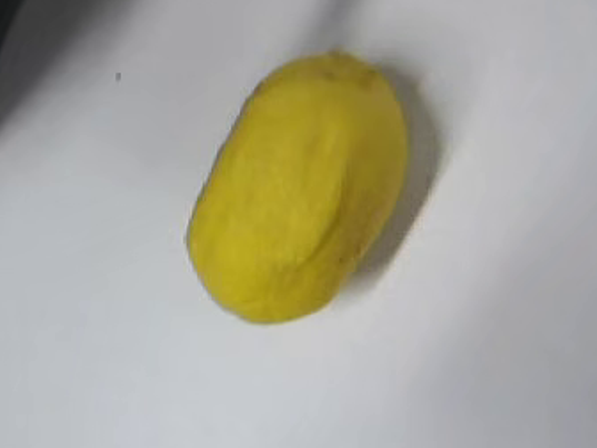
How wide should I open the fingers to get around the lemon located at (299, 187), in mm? It's about 46 mm across.
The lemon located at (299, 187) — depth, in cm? Maybe 20.3 cm.
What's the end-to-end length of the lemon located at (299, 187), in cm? Around 6.8 cm, longest side.
